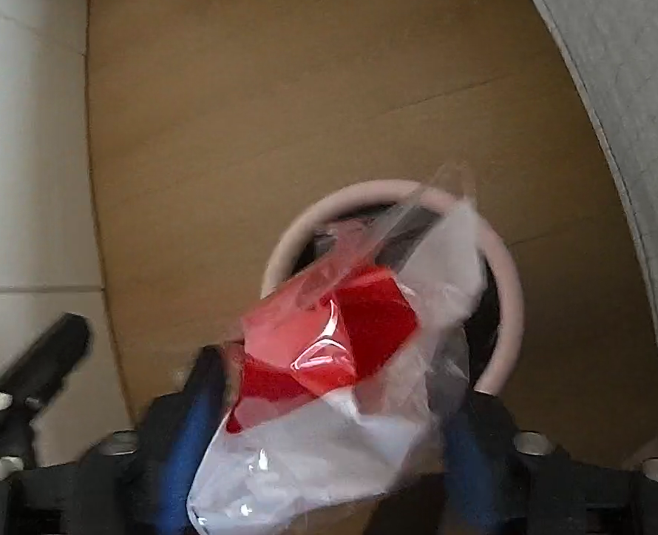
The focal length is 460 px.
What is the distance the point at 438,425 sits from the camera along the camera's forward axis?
0.089m

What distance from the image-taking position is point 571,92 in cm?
45.2

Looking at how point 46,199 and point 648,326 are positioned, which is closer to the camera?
point 648,326

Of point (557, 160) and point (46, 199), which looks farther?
point (46, 199)

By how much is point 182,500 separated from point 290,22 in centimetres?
61.9

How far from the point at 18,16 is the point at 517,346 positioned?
818 mm

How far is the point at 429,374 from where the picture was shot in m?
0.094

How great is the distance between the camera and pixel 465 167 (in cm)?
49.5

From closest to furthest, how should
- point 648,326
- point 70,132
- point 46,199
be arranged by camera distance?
point 648,326
point 46,199
point 70,132

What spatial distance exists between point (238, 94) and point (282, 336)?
1.844 ft

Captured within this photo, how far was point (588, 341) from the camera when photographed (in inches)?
17.78

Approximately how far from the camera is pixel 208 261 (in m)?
0.601

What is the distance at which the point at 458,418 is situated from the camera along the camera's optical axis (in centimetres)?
8.5

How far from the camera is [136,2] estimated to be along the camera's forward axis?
653 mm

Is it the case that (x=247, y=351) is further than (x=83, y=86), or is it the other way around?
(x=83, y=86)

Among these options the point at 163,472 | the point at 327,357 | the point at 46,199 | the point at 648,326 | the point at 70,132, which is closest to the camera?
the point at 163,472

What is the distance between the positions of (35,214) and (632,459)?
851mm

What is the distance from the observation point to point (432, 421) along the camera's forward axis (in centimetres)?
8.9

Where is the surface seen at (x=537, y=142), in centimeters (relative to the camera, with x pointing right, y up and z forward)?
(23.9, 14.0, 46.9)

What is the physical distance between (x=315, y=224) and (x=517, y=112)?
32.4 centimetres

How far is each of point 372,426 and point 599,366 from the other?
0.476 metres

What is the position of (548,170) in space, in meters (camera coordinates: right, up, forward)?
(0.250, 0.107, 0.465)

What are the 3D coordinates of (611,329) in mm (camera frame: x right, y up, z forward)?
(320, -75, 443)
